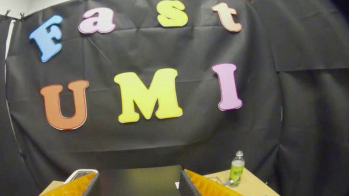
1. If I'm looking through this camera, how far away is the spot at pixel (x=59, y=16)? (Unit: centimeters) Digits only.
77.8
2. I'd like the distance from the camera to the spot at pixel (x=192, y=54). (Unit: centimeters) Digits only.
92.2
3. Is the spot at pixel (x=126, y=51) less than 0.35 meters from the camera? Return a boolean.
False
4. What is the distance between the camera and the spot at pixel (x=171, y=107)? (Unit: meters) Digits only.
0.860
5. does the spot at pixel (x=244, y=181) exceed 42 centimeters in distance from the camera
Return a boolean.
True
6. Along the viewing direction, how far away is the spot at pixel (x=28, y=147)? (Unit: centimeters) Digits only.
63.2
